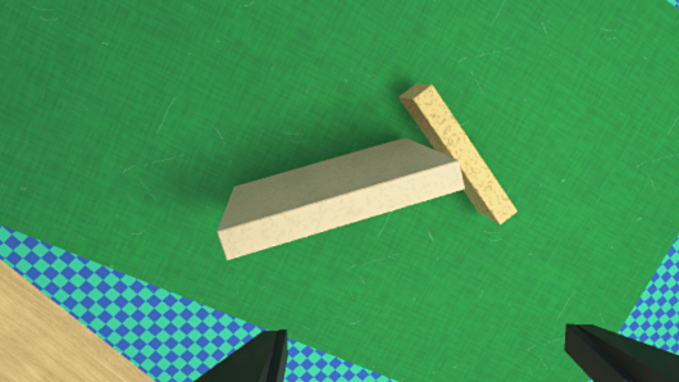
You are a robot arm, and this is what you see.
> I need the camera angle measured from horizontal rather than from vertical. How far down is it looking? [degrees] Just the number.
74
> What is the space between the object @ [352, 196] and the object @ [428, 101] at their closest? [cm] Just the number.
1.5
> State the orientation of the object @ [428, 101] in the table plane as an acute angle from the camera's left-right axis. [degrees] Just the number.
53
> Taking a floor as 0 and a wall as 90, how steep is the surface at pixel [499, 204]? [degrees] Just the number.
0
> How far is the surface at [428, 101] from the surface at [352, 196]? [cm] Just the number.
11.6
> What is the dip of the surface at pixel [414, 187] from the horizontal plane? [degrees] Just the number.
0
